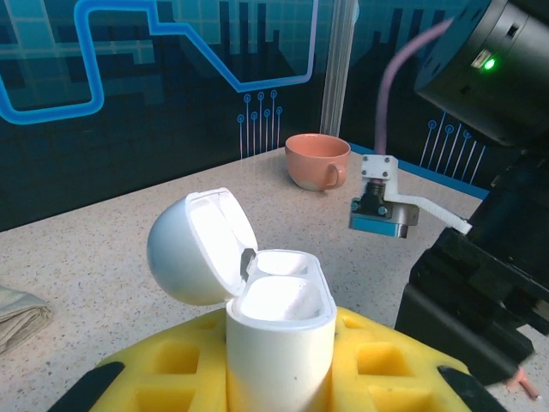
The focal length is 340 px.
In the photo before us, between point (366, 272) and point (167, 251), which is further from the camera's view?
point (366, 272)

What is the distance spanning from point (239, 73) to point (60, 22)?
0.304m

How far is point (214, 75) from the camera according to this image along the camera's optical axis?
611mm

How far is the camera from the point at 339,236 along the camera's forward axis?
492 millimetres

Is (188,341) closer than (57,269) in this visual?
Yes

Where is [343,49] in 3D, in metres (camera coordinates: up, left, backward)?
(0.364, -0.161, -0.774)

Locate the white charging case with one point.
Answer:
(279,319)

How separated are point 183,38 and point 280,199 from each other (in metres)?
0.313

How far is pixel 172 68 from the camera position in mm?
554

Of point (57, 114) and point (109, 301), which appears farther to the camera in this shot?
point (57, 114)

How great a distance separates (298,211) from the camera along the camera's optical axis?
54.8 cm

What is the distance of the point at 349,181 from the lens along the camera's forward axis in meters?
0.653

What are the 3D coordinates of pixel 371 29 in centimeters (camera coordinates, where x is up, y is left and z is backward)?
(38.7, -21.4, -72.8)

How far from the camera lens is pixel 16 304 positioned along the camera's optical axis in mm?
318

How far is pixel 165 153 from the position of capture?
0.606m

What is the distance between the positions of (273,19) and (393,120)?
13.49 inches

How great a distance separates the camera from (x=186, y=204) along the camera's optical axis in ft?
0.205

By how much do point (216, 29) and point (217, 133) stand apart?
7.32 inches
